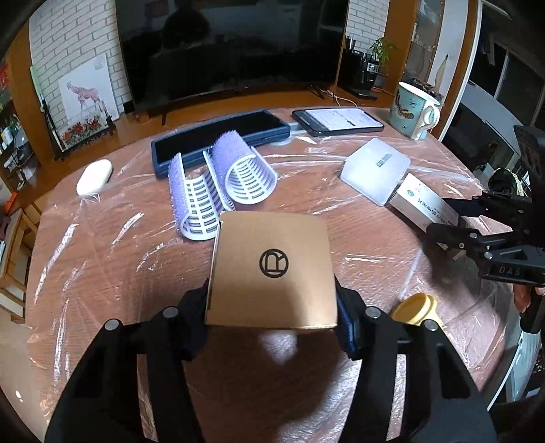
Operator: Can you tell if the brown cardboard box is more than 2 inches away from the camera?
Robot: yes
